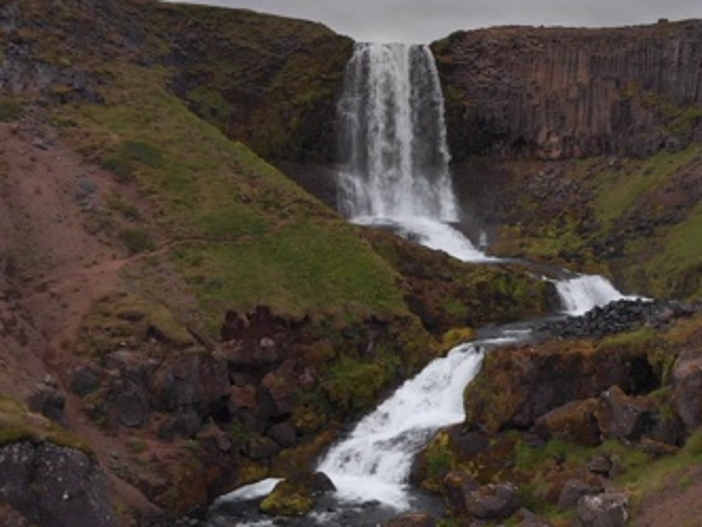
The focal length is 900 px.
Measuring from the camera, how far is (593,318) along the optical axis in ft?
165

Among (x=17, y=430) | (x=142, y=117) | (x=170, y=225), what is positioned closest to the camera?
(x=17, y=430)

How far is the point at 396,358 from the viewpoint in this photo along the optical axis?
48.6 meters

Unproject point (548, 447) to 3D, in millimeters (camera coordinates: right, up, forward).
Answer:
(7995, -7456, 35858)

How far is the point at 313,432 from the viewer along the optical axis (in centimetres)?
4390

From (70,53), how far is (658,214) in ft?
155

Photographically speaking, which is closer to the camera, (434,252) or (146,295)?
(146,295)

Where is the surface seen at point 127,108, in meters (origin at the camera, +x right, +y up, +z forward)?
(-15.99, 11.15, 68.12)

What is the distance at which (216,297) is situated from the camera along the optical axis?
4821 cm

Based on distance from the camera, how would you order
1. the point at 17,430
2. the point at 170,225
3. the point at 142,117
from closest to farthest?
the point at 17,430
the point at 170,225
the point at 142,117

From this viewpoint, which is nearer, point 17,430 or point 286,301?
point 17,430

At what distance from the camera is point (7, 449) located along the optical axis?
1087 inches

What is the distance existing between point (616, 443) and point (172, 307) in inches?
922

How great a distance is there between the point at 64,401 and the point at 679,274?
41.2 meters

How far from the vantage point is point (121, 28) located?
79884 millimetres

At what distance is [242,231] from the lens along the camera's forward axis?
54.9 metres

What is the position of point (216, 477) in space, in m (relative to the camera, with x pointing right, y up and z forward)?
(-5.78, -9.32, 40.11)

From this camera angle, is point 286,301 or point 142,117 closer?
point 286,301

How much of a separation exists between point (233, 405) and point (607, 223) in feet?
141

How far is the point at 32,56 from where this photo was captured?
68.3m

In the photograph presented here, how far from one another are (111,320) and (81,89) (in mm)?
28909

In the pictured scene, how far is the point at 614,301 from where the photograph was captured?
190 feet

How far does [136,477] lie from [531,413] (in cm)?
1672
